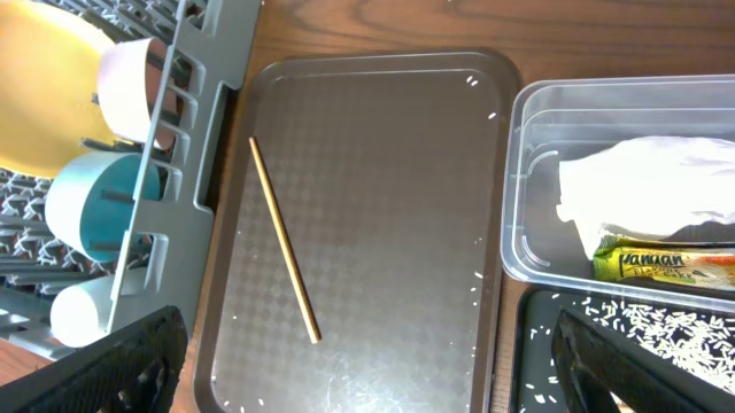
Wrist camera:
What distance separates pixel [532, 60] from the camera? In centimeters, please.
It's 34.7 centimeters away.
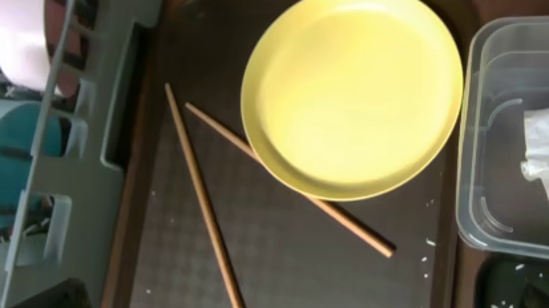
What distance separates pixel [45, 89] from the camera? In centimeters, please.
It's 37.0 centimeters away.
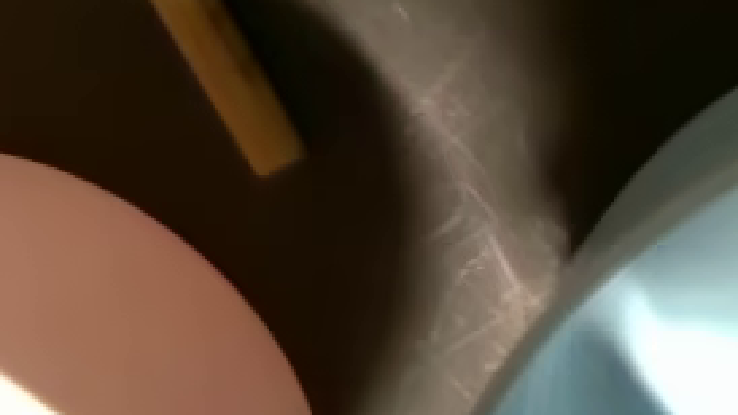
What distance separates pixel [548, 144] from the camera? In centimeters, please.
It's 10.8 centimeters away.
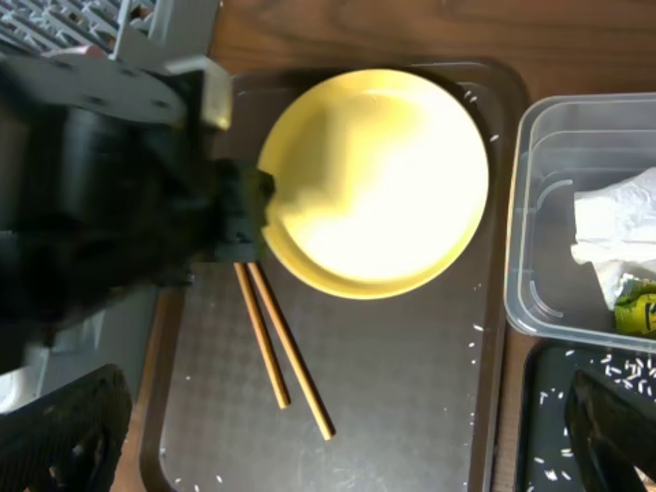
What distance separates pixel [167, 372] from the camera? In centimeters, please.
It's 41.7 centimeters away.
